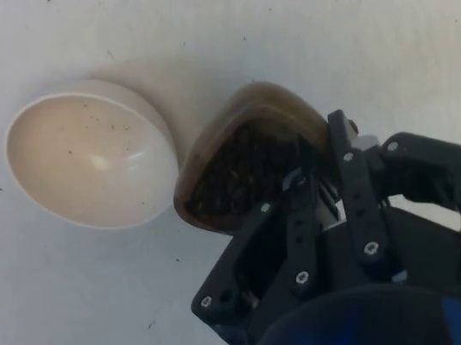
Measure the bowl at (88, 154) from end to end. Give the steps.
Actual size ~ 11.7 cm
Edges: (23, 188), (168, 126)
Size in pixels = sqrt((168 - 23)**2 + (188 - 126)**2) = 158 px
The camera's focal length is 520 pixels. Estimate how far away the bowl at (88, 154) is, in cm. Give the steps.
Distance = focal length * actual size / size in pixels = 520 * 11.7 / 158 = 38.5 cm
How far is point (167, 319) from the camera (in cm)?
58.0
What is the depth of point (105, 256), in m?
0.514
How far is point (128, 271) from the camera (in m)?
0.528
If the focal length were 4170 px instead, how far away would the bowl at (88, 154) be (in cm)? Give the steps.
Distance = focal length * actual size / size in pixels = 4170 * 11.7 / 158 = 308.8 cm
